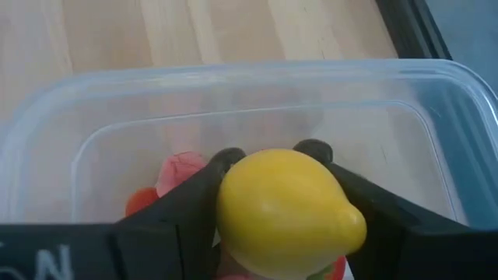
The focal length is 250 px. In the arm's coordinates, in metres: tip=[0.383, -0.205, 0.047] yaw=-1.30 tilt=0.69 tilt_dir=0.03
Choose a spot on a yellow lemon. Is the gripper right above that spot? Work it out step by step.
Yellow lemon: at (284, 210)
Where the gripper would land: (273, 182)
Error right in the picture ≈ -0.007 m, ignoring height (the point only appears right of the landing spot because of the viewpoint)
Error up in the picture ≈ -0.013 m
Picture right, in the arm's axes = (cos(yaw), sin(yaw)) = (cos(-1.30), sin(-1.30)) = (0.267, -0.964)
Picture up, in the arm's axes = (-sin(yaw), cos(yaw)) = (0.964, 0.267)
Move = error right × picture right + error up × picture up = -0.007 × (0.267, -0.964) + (-0.013) × (0.964, 0.267) = (-0.014, 0.003) m
New position = tip + move = (0.383, -0.205) + (-0.014, 0.003) = (0.369, -0.202) m
Distance to move = √((-0.014)² + 0.003²) = 0.014 m
Lined up (within 0.02 m)? 0.014 < 0.02, so yes
